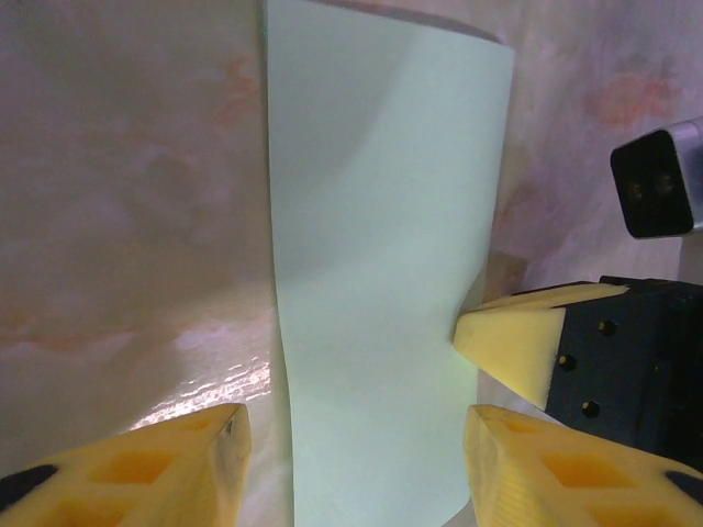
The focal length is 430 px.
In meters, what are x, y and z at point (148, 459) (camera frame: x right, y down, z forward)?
(-0.034, 0.032, 0.071)

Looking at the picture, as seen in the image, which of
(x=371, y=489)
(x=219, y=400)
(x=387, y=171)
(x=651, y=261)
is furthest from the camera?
(x=651, y=261)

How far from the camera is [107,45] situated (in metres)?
0.078

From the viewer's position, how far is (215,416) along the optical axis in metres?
0.082

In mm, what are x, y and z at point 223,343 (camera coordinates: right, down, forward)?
(-32, 20, 107)

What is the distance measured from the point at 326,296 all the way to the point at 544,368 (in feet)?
0.259

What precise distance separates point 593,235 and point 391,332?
6.63 inches

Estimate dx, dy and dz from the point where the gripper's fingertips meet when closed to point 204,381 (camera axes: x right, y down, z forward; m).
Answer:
(-0.037, -0.001, 0.011)

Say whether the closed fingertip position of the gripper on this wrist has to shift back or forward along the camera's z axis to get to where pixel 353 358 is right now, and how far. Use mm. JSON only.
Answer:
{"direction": "forward", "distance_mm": 44}

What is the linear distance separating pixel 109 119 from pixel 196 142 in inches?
0.67

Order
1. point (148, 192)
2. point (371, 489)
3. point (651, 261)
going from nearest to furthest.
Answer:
point (148, 192)
point (371, 489)
point (651, 261)

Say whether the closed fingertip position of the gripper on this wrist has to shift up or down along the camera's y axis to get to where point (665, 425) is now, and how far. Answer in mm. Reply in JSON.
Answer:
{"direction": "down", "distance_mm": 23}

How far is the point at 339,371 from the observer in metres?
0.136

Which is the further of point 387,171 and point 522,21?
point 522,21

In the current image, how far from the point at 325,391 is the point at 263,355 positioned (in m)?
0.028

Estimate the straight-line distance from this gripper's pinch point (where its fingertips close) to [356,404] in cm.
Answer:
5.2

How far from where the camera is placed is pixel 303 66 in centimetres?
10.6

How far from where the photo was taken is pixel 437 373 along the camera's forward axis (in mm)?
173

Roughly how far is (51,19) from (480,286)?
0.158 m

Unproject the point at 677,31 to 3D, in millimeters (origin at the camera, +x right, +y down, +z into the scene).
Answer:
(207, -147, 272)

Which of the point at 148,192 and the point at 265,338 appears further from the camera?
the point at 265,338

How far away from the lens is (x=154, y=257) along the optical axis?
9.2 centimetres

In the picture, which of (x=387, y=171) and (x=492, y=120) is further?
(x=492, y=120)

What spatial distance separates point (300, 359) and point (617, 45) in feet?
0.745

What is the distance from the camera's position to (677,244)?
38.7 cm

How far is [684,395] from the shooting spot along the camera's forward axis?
0.141 meters

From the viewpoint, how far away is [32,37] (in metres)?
0.072
